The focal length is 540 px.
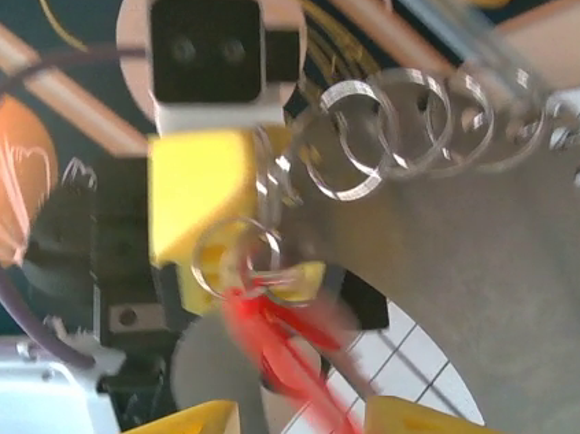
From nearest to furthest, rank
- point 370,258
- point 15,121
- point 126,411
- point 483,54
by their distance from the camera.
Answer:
point 370,258 < point 126,411 < point 15,121 < point 483,54

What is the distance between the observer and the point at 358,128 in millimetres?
112

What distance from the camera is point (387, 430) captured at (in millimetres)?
76

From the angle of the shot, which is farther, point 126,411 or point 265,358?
point 126,411

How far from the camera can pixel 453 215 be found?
0.11 meters

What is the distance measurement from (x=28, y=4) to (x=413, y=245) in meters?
0.73

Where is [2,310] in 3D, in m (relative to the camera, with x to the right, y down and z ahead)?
(-0.386, 0.125, 0.720)

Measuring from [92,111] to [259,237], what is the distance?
66.2 cm

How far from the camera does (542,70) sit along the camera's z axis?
29.29 inches

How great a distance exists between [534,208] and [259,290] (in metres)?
0.06

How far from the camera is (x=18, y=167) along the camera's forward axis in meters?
0.70

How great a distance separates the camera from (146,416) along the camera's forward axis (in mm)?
272

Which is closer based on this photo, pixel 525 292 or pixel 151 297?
pixel 525 292

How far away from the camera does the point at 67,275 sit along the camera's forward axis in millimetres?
254

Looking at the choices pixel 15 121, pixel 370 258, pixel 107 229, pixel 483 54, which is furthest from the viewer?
pixel 483 54

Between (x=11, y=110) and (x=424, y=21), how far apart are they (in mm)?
569

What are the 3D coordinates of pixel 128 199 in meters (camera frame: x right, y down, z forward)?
(-0.057, -0.006, 0.190)

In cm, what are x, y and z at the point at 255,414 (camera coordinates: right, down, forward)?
(-0.7, 4.2, 11.5)

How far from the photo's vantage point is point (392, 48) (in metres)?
0.77

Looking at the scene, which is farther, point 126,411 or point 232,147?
point 126,411

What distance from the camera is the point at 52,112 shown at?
70.5 centimetres

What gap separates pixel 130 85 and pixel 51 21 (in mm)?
125

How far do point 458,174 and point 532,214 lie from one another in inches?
0.71
